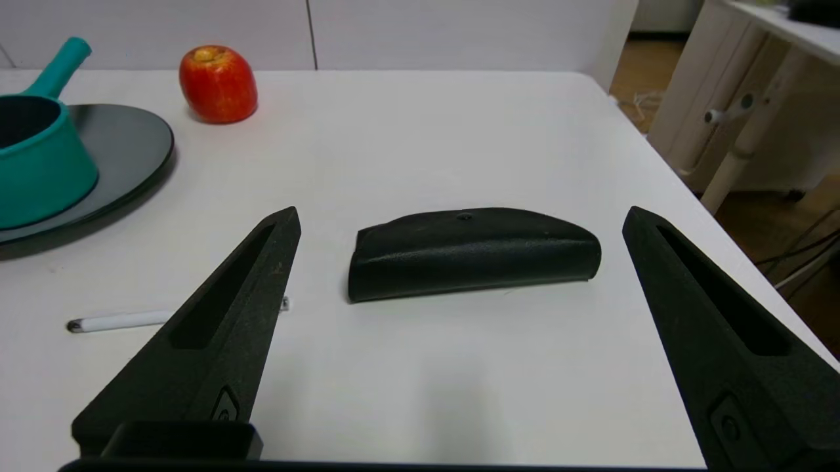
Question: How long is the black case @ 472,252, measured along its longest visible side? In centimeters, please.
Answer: I'd say 17.2 centimeters.

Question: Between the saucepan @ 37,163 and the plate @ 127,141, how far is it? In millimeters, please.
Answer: I get 110 millimeters.

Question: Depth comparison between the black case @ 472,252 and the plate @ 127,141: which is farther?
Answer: The plate sits farther back.

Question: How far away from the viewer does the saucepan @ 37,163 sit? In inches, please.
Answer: Somewhere near 12.5 inches.

